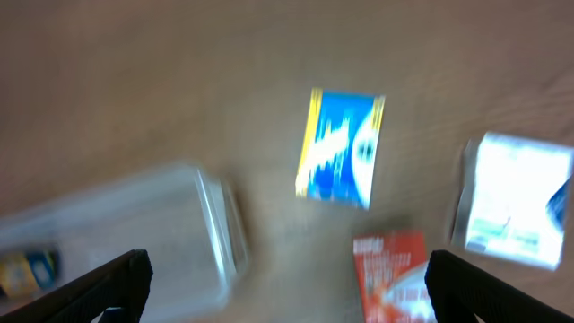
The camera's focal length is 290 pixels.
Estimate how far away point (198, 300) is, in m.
0.350
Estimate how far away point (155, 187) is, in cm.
38.1
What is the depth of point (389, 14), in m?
0.361
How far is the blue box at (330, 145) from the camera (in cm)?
31.0
